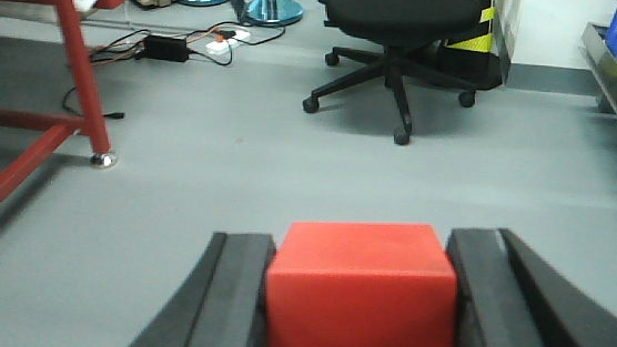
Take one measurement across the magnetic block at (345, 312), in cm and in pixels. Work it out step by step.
Physical size ≈ 3.4 cm
Edge pixels: (267, 312), (454, 312)
Size in pixels = 454 - 267 = 187 px
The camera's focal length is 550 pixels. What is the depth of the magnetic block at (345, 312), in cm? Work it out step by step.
Depth = focal length * physical size / size in pixels = 550 * 3.4 / 187 = 10.0 cm
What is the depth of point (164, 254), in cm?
139.4
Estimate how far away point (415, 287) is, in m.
0.10
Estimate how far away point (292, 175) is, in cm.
178.5
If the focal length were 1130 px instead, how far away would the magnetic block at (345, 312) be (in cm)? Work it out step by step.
Depth = focal length * physical size / size in pixels = 1130 * 3.4 / 187 = 20.5 cm
